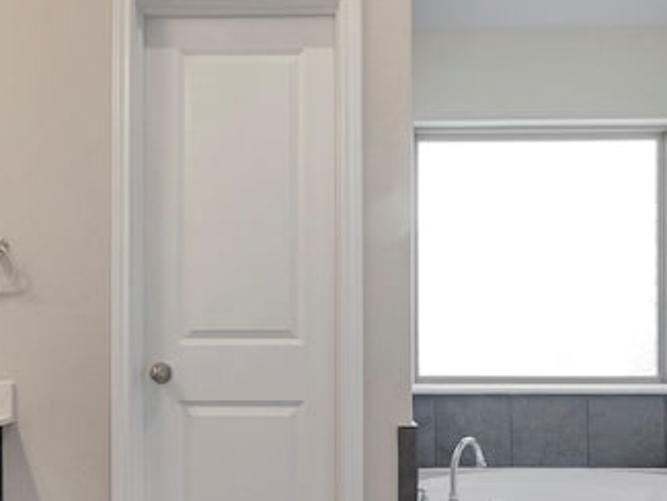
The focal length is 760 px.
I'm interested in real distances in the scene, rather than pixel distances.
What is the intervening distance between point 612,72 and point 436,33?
2.51 ft

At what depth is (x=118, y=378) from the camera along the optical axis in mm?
2193

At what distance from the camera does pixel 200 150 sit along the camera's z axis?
236cm

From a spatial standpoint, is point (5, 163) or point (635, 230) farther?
point (635, 230)

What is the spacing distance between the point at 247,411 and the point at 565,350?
1693 mm

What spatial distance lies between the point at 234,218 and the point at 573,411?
5.69 feet

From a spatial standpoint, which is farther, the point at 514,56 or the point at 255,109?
the point at 514,56

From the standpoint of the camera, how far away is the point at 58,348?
2.21m

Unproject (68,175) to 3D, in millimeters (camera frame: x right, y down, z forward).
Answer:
(-784, -220, 2240)

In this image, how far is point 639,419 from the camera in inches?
126

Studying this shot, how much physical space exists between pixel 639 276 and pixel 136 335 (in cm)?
227

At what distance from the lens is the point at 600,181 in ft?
11.4

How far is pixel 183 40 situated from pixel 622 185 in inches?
81.7

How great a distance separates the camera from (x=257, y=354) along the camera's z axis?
91.1 inches

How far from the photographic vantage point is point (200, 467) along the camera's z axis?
7.52 ft

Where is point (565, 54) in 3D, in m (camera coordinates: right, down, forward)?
(0.98, -0.82, 3.34)

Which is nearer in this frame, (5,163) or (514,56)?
(5,163)

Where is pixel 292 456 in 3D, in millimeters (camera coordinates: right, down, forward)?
(-126, 630, 2291)

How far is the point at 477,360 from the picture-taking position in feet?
11.2

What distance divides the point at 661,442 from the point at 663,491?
23 centimetres

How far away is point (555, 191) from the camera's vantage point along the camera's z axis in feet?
11.4
